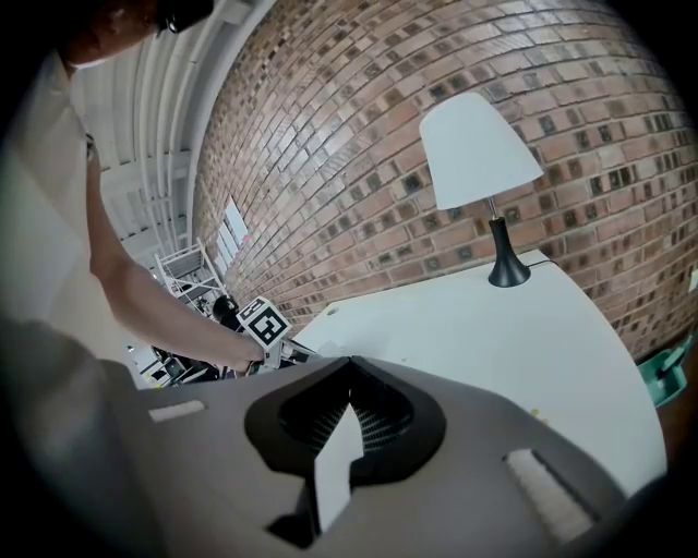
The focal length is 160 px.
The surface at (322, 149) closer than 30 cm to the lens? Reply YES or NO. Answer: NO.
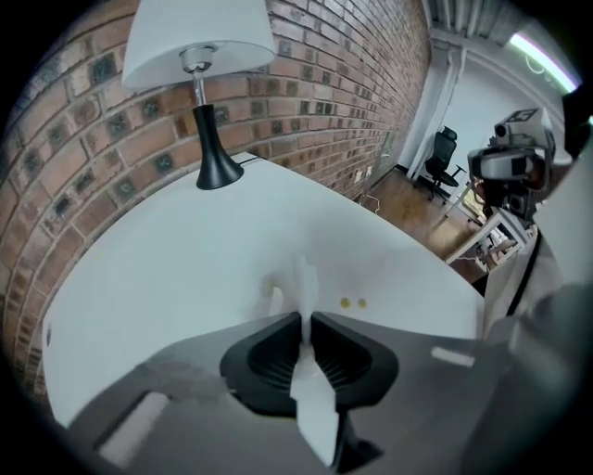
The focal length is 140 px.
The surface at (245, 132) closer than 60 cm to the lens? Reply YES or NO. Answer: YES.
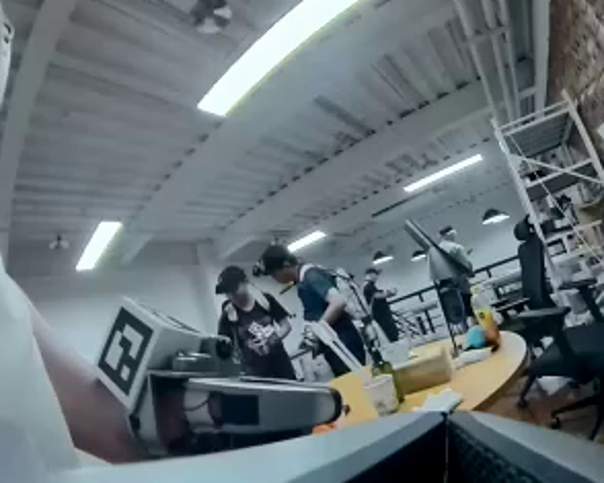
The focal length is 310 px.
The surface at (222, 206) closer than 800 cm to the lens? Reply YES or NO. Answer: YES.
